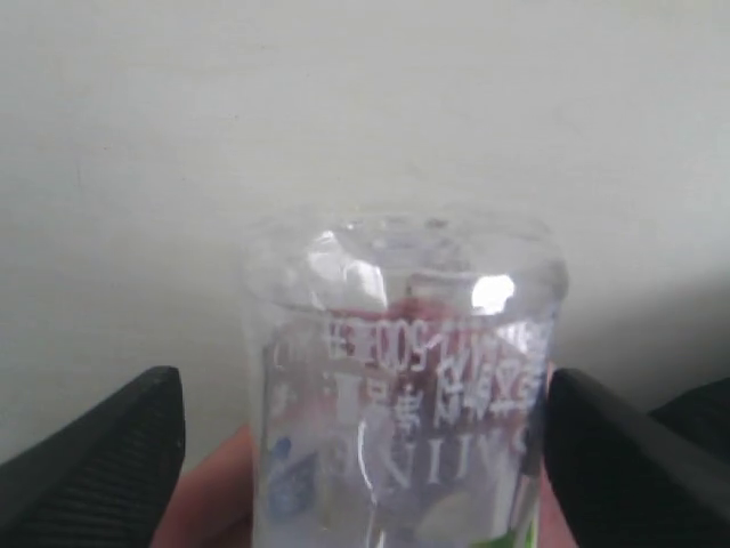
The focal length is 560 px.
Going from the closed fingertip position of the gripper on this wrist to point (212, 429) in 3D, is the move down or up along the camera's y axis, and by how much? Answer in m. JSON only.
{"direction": "down", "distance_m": 0.044}

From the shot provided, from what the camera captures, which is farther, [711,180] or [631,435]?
[711,180]

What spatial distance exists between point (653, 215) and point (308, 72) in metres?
0.167

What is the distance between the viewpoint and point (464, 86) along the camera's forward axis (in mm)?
244

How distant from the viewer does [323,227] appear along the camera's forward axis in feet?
0.792

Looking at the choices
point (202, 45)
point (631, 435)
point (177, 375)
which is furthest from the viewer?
point (202, 45)

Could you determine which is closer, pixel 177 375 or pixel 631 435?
pixel 631 435

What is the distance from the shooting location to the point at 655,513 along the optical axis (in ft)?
0.264

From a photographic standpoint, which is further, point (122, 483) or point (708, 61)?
point (708, 61)

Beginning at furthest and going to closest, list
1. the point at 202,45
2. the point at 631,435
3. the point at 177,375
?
the point at 202,45 → the point at 177,375 → the point at 631,435

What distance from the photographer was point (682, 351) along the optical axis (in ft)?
0.877

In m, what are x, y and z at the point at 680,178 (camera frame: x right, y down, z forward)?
(0.144, -0.033, 0.258)

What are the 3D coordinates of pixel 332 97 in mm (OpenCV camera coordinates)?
(-13, -66, 239)

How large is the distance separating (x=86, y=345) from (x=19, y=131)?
0.090 metres

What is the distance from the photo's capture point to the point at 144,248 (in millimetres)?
237

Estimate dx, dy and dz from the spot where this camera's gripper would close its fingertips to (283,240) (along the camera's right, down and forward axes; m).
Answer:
(-0.036, -0.039, 0.121)

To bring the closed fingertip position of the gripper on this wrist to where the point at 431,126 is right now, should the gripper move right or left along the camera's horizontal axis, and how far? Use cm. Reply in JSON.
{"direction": "right", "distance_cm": 2.8}

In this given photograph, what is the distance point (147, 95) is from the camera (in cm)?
23.1

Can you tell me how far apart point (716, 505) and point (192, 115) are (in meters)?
0.218

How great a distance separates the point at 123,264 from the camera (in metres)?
0.237

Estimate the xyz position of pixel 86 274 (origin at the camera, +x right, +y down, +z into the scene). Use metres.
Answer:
(-0.115, 0.009, 0.235)

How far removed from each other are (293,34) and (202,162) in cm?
6.5

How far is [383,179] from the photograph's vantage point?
9.62 inches

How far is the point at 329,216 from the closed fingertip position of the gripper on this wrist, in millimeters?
133

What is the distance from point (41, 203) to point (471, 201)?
0.180 meters

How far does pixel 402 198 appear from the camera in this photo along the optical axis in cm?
24.6

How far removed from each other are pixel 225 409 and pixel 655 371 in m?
0.199
